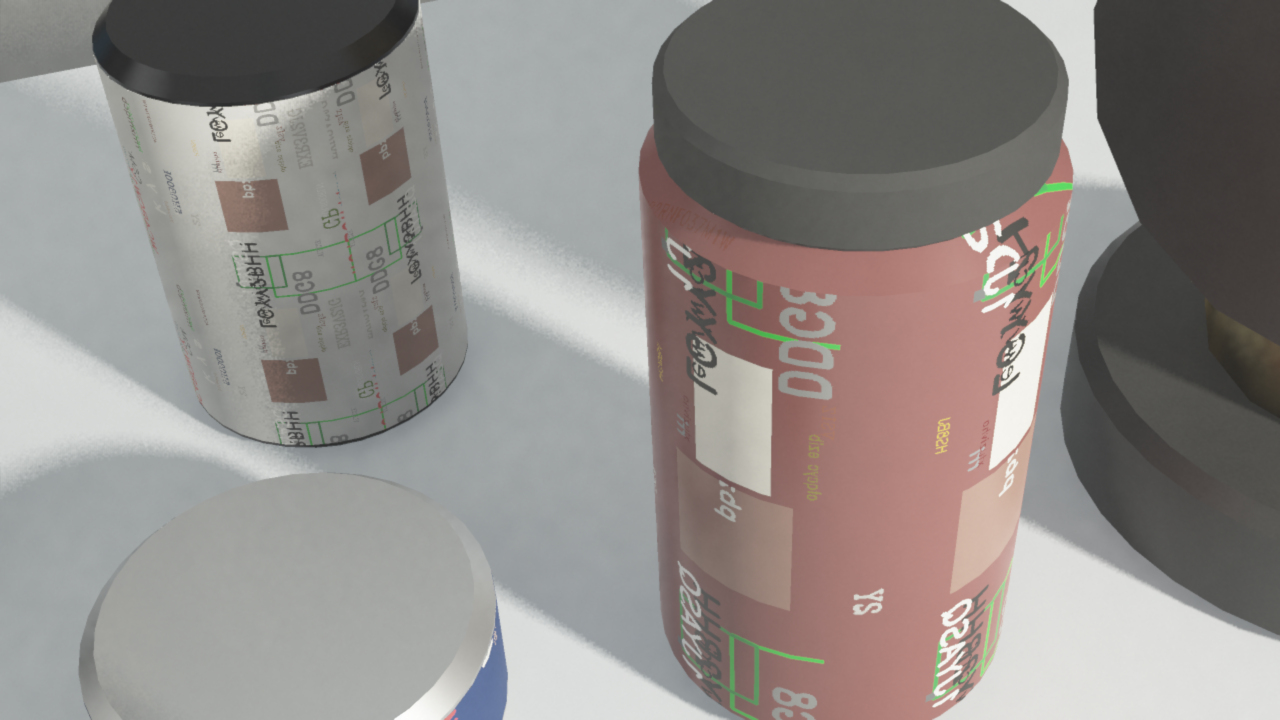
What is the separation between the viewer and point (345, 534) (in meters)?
0.35

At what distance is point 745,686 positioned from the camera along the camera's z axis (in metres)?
0.34

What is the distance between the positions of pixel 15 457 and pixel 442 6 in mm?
243

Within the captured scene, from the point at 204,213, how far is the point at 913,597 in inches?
7.01

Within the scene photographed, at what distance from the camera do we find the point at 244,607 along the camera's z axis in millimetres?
336

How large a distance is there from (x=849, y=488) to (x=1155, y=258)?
0.514ft

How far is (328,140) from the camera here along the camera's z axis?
36.0 centimetres

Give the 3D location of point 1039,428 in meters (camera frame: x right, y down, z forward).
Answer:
(0.101, 0.017, 0.415)

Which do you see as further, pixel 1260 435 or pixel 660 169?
pixel 1260 435

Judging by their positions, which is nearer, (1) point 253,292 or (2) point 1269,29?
(2) point 1269,29

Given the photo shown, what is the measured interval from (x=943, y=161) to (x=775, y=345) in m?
0.04

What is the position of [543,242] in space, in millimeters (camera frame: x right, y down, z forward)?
(-28, -34, 482)

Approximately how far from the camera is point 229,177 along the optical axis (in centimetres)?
36.1

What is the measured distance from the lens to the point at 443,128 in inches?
20.87

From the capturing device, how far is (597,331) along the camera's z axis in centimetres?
45.1

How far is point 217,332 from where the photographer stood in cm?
39.6

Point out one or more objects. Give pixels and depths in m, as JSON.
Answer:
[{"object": "jar", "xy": [847, 341], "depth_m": 0.268}]

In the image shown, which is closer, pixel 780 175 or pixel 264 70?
pixel 780 175
